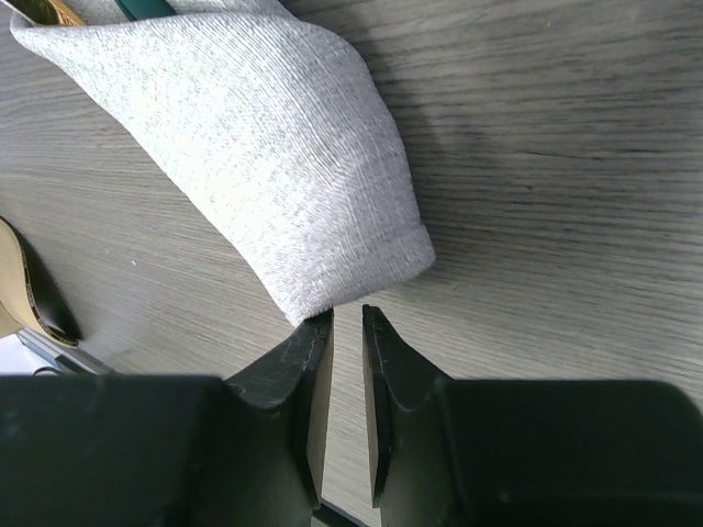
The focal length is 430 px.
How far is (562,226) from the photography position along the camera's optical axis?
11.1 centimetres

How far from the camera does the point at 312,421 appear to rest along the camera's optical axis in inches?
3.25

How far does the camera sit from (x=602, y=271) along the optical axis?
11.0cm

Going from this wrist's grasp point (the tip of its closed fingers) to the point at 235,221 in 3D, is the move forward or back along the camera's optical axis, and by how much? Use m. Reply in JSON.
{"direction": "back", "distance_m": 0.023}

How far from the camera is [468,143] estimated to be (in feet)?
0.373

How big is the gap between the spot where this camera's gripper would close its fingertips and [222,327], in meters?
0.131

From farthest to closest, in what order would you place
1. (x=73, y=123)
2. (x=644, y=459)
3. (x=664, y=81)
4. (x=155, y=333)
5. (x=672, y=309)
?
(x=155, y=333) > (x=73, y=123) > (x=672, y=309) > (x=664, y=81) > (x=644, y=459)

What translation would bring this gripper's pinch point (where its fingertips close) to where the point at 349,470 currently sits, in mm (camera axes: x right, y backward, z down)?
(1, -107, 106)

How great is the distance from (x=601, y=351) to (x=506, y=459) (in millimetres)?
110

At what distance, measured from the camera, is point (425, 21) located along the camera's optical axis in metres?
0.104

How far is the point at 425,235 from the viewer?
0.390 feet

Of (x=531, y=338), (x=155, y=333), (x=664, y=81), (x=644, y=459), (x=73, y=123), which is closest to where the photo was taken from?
(x=644, y=459)

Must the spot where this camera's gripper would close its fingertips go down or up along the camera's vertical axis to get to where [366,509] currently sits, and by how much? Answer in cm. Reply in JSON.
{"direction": "down", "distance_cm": 14.0}

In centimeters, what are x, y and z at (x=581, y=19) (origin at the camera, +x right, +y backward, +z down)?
(4.7, -8.7, -5.0)

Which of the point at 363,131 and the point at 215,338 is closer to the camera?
the point at 363,131

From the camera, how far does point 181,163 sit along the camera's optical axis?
0.130m

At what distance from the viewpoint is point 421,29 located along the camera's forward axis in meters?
0.106

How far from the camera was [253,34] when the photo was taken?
4.03 inches

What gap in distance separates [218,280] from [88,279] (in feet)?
0.637

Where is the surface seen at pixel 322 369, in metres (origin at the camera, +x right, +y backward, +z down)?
(-0.007, -0.103, 0.026)

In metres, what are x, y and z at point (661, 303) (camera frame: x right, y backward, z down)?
(0.077, -0.106, 0.010)

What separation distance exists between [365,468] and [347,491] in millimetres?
43

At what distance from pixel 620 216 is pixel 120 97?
14.2 centimetres

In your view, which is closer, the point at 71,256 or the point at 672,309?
the point at 672,309

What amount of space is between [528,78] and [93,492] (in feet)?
0.351

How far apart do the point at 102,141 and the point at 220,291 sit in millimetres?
100

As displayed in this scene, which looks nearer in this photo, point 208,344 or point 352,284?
point 352,284
